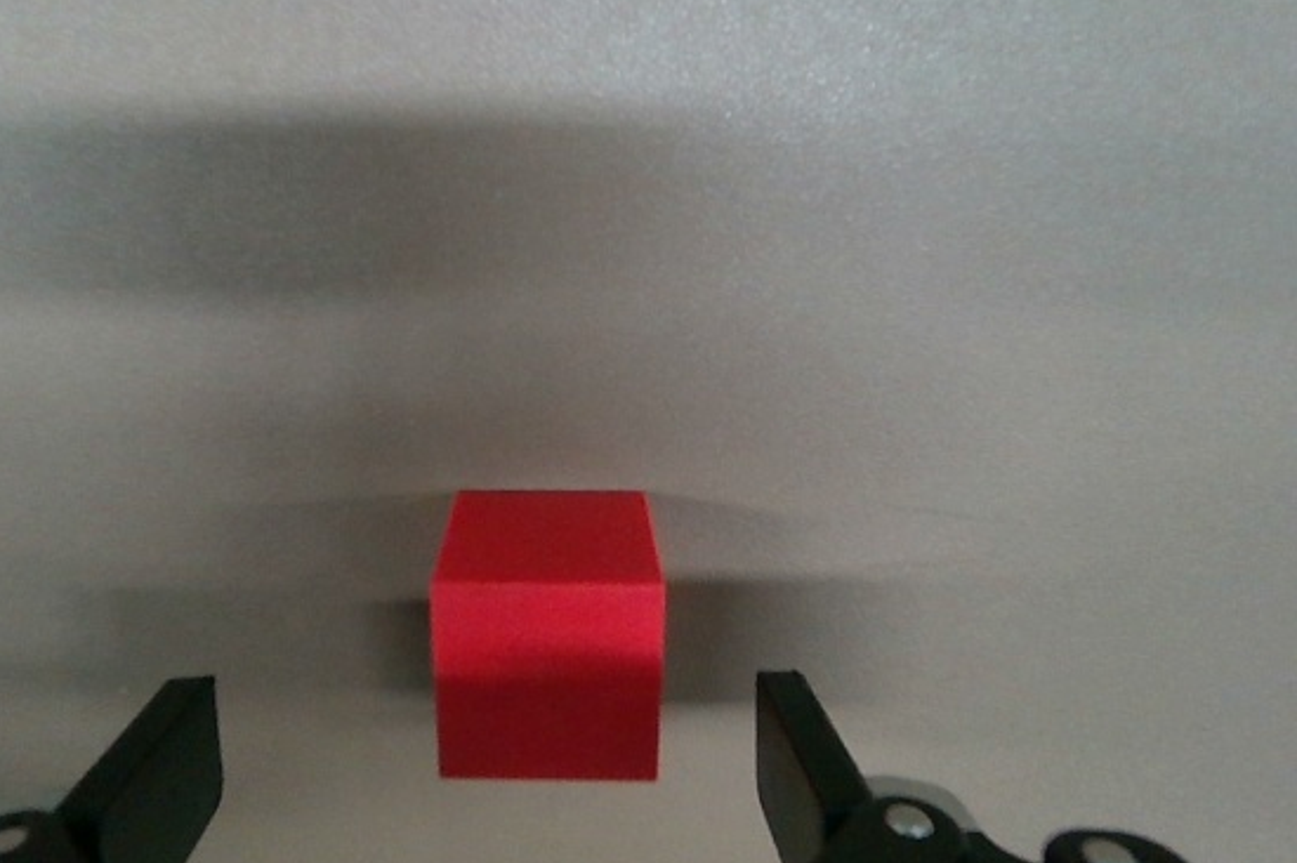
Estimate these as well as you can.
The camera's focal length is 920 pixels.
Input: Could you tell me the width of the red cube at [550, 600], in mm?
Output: ~35mm
